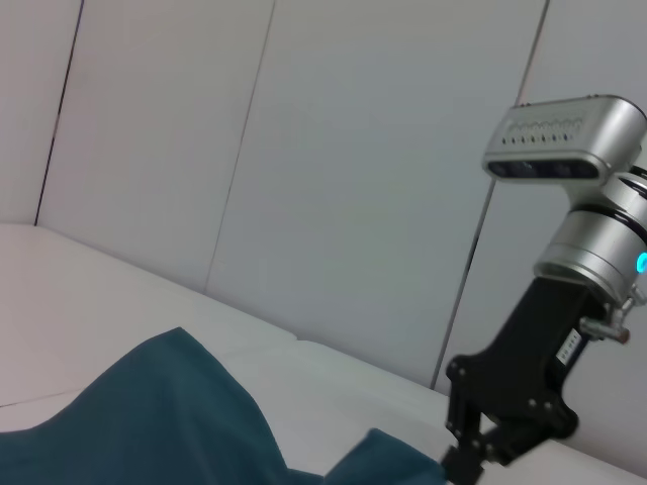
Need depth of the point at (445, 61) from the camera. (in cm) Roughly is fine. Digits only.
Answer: 78
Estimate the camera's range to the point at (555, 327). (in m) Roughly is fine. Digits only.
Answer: 0.39
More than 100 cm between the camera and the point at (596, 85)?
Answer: no
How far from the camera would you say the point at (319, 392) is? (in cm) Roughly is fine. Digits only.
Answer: 66
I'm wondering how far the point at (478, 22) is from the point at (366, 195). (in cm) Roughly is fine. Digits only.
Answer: 25
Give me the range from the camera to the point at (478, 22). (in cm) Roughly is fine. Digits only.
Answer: 76
